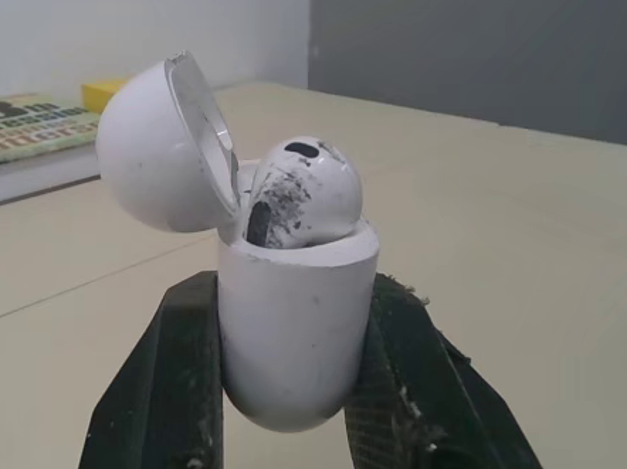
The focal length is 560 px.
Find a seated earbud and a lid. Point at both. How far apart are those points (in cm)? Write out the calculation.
Seated earbud: at (305, 193), depth ~ 6.7 cm
Lid: at (162, 146), depth ~ 6.4 cm
Gap in the image plane ~ 1.8 cm
Depth gap = 6.7 - 6.4 = 0.3 cm
Total distance = sqrt(gap in the image plane**2 + depth gap**2) = sqrt(1.8**2 + 0.3**2) = 1.8 cm
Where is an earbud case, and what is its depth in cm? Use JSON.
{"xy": [295, 329], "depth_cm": 6.8}
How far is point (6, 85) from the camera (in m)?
0.618
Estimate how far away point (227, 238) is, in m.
0.070
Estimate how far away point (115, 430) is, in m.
0.061
